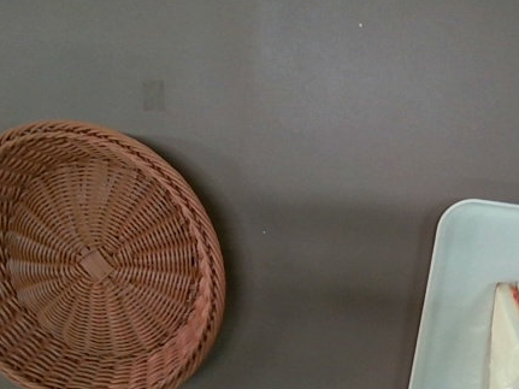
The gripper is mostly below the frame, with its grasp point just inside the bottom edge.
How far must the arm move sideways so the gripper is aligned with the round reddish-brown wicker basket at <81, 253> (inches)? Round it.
10 in to the left
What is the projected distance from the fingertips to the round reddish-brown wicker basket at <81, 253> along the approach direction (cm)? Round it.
34 cm
